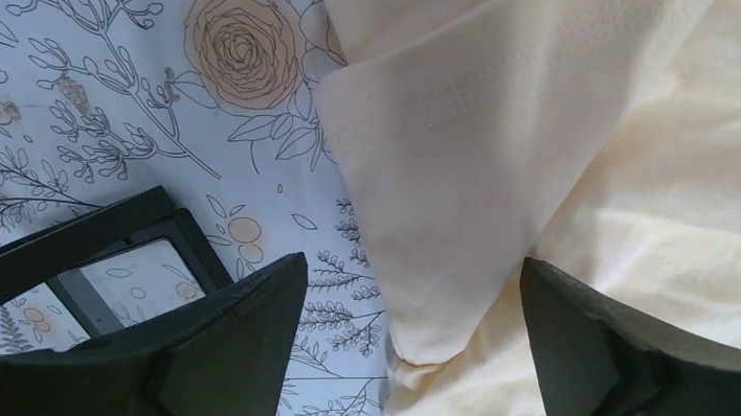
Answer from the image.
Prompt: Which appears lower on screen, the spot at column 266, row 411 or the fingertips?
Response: The spot at column 266, row 411

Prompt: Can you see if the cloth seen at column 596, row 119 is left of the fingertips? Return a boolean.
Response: False

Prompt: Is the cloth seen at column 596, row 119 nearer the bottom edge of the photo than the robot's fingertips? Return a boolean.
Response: False

